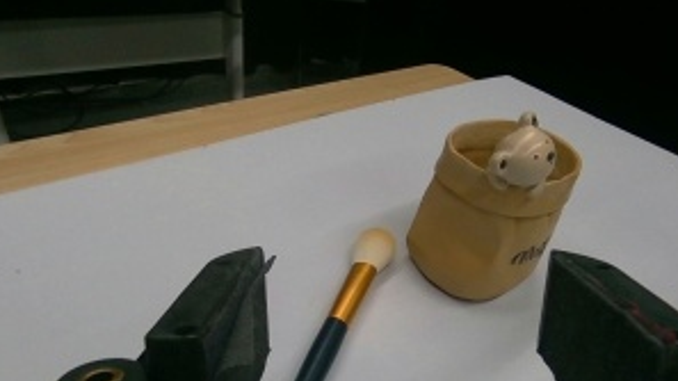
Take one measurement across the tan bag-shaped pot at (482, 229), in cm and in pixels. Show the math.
Real span ≈ 7.0 cm
Edges: (430, 185), (550, 234)
Apparent span = sqrt((550 - 430)^2 + (234 - 185)^2) = 130 px
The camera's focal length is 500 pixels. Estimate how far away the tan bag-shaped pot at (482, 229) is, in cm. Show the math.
Depth = focal length * real span / apparent span = 500 * 7.0 / 130 = 26.9 cm
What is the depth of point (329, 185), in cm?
35.7
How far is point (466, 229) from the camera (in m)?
0.258
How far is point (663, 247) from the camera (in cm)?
35.7
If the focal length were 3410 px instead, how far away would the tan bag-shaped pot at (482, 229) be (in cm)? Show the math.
Depth = focal length * real span / apparent span = 3410 * 7.0 / 130 = 183.6 cm
